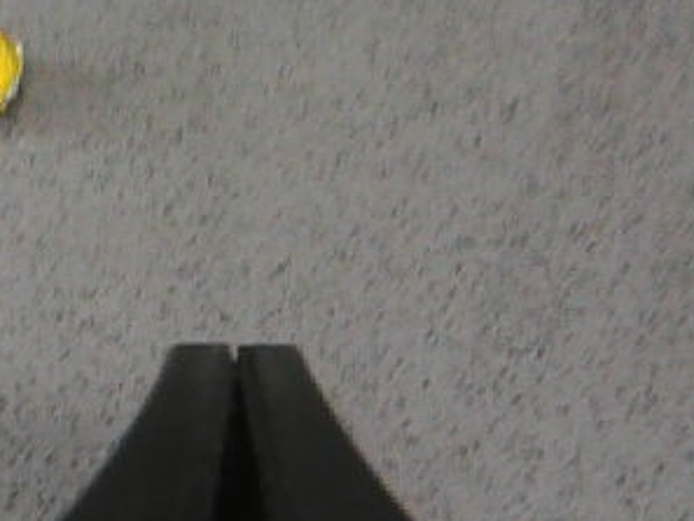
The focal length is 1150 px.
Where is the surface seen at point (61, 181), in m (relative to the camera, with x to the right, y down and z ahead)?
(-0.106, -0.029, 0.419)

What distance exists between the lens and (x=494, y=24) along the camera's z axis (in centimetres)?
49.6

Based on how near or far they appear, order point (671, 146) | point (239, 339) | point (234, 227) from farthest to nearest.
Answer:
point (671, 146), point (234, 227), point (239, 339)

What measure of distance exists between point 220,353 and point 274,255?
294 mm

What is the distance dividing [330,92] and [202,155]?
62mm

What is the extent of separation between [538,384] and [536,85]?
144 mm

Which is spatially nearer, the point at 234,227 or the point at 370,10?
the point at 234,227

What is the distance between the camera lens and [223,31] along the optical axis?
1.572 ft

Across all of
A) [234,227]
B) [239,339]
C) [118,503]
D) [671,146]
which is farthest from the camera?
[671,146]

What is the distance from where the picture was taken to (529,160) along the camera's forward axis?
17.56 inches

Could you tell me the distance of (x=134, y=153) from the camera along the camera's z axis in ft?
1.415

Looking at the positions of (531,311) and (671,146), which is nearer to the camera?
(531,311)

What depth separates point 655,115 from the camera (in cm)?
46.8

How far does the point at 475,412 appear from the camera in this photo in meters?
0.373

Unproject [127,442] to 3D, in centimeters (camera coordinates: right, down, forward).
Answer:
(-1.7, 1.4, 9.2)

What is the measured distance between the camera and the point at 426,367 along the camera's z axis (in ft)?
1.252

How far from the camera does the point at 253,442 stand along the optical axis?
9.5 cm

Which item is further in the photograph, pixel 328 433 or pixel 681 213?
pixel 681 213

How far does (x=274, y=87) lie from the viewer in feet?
1.508

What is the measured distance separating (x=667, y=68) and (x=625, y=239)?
3.94 inches

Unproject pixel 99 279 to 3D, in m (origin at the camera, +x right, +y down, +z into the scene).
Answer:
(-0.085, 0.007, 0.391)

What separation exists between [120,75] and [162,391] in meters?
0.374

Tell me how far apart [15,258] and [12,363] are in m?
0.044
